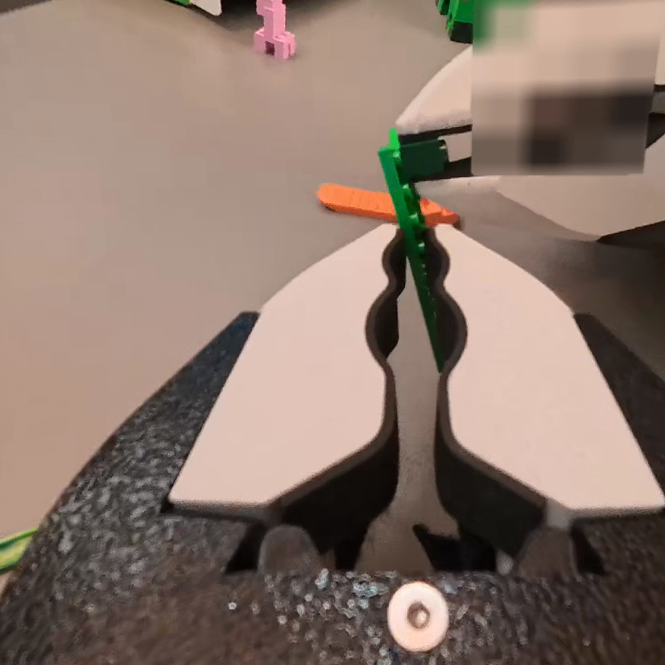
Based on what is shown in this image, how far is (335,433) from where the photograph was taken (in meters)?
0.076

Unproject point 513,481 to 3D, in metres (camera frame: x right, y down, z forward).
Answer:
(0.024, 0.019, 0.066)

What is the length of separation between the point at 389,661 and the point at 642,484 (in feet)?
0.126

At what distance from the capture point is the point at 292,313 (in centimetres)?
9.8

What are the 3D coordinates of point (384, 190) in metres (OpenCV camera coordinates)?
(0.031, -0.080, 0.270)

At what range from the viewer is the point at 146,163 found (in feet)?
0.888

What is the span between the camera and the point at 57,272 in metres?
0.223

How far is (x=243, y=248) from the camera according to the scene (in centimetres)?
23.7

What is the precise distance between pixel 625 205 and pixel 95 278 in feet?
0.657

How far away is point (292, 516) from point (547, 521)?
0.105 ft

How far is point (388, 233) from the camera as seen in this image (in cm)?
11.7

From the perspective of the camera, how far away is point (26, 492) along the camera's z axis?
0.562ft

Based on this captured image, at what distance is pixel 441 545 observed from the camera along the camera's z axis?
0.530ft

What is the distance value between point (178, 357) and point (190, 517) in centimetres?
13.7

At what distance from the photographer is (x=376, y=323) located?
0.095 meters

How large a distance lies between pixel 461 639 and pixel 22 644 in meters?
0.044

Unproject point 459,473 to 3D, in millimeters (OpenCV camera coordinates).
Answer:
(19, 19, 71)
